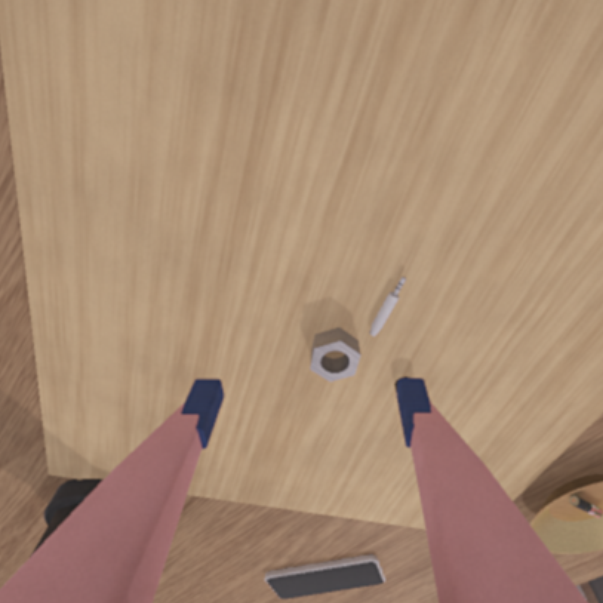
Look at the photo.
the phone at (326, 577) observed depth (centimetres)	46
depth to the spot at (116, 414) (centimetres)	32
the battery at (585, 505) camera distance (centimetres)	36
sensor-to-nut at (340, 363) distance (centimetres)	28
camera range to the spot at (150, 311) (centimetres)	27
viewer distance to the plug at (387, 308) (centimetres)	25
